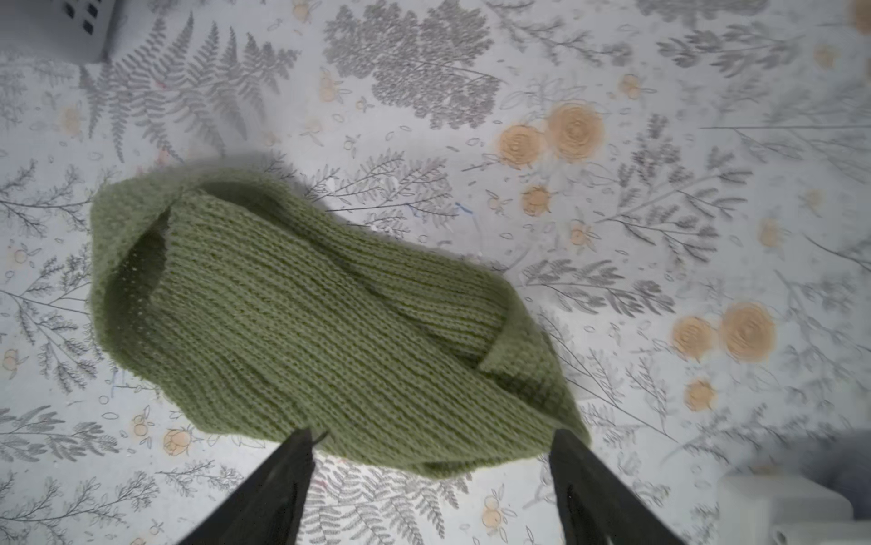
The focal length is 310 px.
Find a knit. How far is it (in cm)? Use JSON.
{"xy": [288, 320], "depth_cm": 19.4}
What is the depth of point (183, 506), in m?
0.210
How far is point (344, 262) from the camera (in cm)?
20.9
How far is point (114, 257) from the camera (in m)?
0.167
